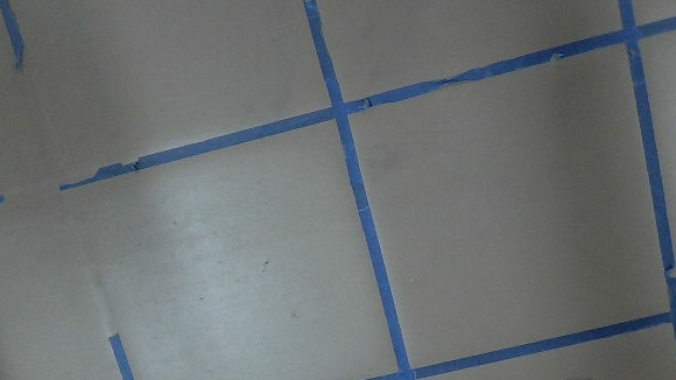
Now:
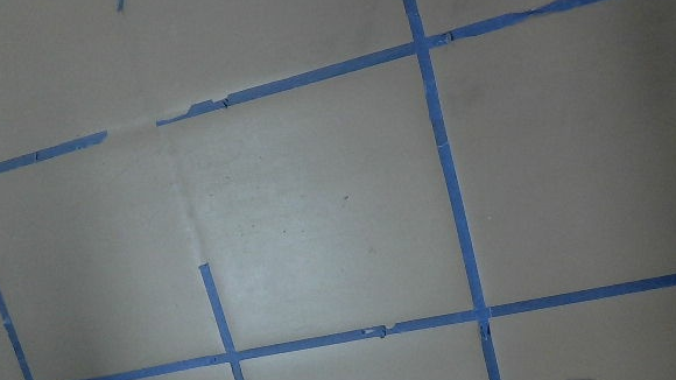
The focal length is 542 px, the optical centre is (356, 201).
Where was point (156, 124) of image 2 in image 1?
[60, 188]
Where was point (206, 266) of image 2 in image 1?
[117, 337]
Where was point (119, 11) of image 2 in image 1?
[17, 68]
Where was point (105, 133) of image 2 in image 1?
[2, 198]
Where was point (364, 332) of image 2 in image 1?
out of view
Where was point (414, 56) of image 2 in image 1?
[332, 121]
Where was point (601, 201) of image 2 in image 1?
[518, 262]
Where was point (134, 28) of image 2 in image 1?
[35, 87]
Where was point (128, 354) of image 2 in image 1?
out of view
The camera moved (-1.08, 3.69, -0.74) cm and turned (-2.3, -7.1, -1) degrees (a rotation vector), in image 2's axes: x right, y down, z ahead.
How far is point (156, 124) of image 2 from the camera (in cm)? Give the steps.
Same point in image 1: (60, 188)
Lens distortion: small
Corrected for the turn = (60, 188) rotated by (2.3, 7.1, 1) degrees = (142, 163)
Shift in y = 163 - 124 = 39 px
Pixels from centre = 163 - 201 = -38 px
Depth = (focal length * move down - pixels from centre * move ahead) / shift = (542 * 3.69 - (-38) * (-0.74)) / 39 = (1999.98 - 28.12) / 39 = 1971.86 / 39 = 50.6 cm
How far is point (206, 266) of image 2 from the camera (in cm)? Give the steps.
Same point in image 1: (117, 337)
Lens distortion: small
Corrected for the turn = (117, 337) rotated by (2.3, 7.1, 1) degrees = (193, 305)
Shift in y = 305 - 266 = 39 px
Pixels from centre = 305 - 201 = 104 px
Depth = (focal length * move down - pixels from centre * move ahead) / shift = (542 * 3.69 - 104 * (-0.74)) / 39 = (1999.98 - (-76.96)) / 39 = 2076.94 / 39 = 53.3 cm
